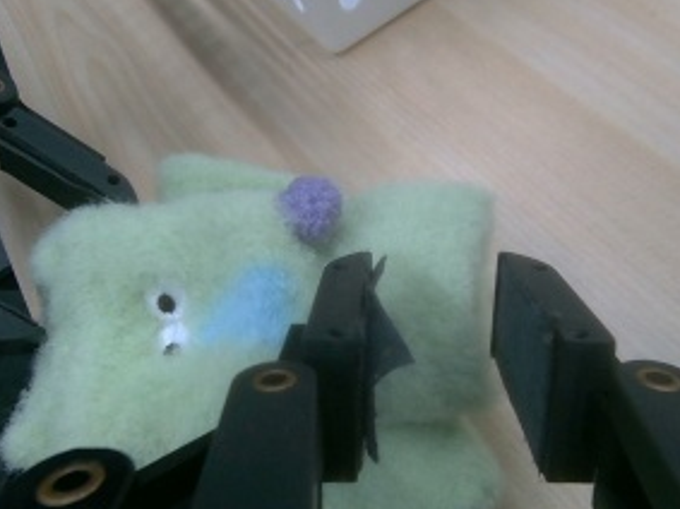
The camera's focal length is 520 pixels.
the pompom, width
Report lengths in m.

0.011 m

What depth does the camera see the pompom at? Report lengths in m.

0.095 m

